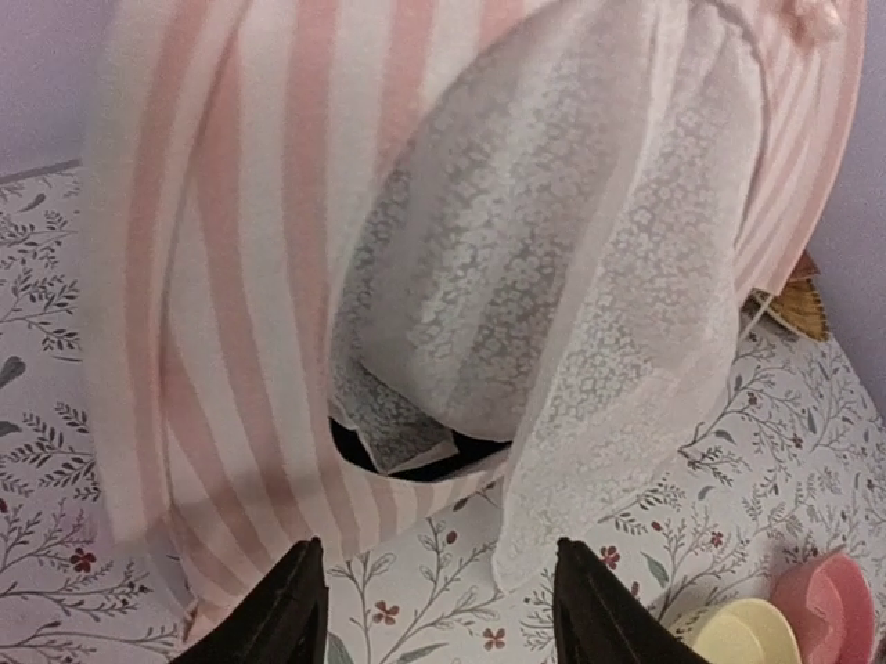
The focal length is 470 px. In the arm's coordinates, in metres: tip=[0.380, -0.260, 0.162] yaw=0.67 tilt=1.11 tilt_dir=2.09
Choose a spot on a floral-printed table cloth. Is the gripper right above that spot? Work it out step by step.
Floral-printed table cloth: at (777, 483)
Going straight down, the gripper lands at: (352, 598)
Gap right in the image ≈ 0.363 m
Gap up in the image ≈ 0.071 m
Image right, in the arm's axes = (cos(yaw), sin(yaw)) = (cos(0.67), sin(0.67)) = (0.784, 0.621)
Image up, in the arm's axes = (-sin(yaw), cos(yaw)) = (-0.621, 0.784)
Move = gap right × image right + gap up × image up = 0.363 × (0.784, 0.621) + 0.071 × (-0.621, 0.784) = (0.241, 0.281) m
Goal = tip + move = (0.380, -0.260) + (0.241, 0.281) = (0.621, 0.021) m
Distance to move = √(0.241² + 0.281²) = 0.370 m
Lined up (within 0.02 m)? 0.370 ≥ 0.02, so no
